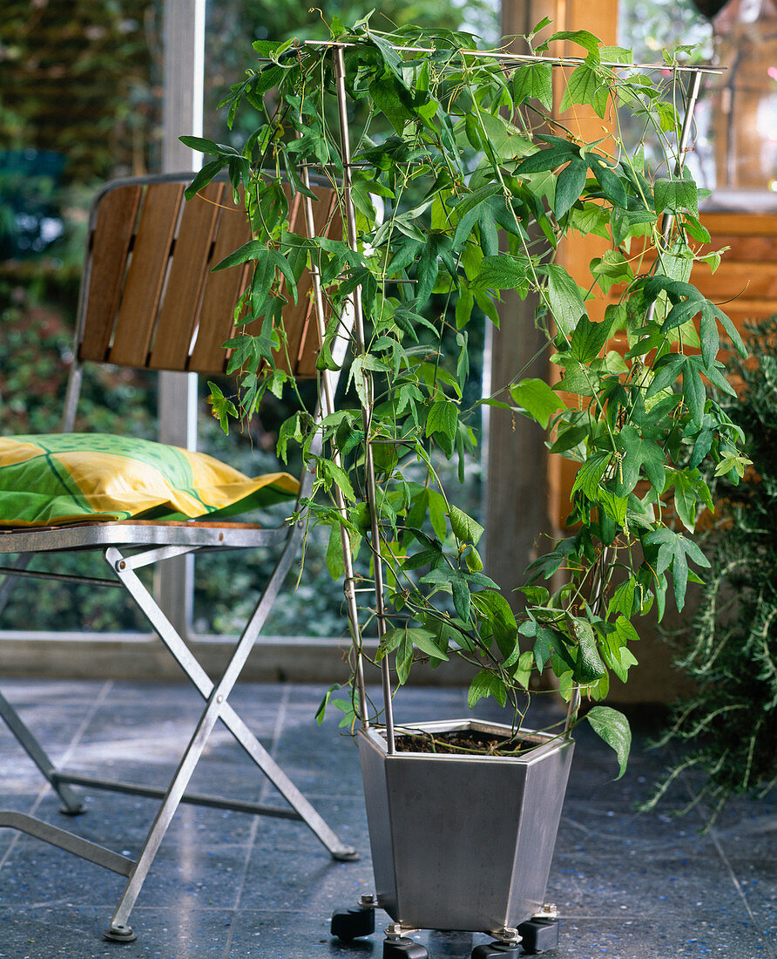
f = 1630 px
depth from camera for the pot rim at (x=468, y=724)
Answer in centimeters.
181.8 centimeters

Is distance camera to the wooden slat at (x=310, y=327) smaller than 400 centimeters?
Yes

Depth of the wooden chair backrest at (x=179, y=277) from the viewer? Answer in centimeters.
211.6 centimeters

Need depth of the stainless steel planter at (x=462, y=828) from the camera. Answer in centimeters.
167.1 centimeters

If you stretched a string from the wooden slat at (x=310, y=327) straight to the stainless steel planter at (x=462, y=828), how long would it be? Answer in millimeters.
652 millimeters

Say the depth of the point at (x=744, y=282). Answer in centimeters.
256.6 centimeters

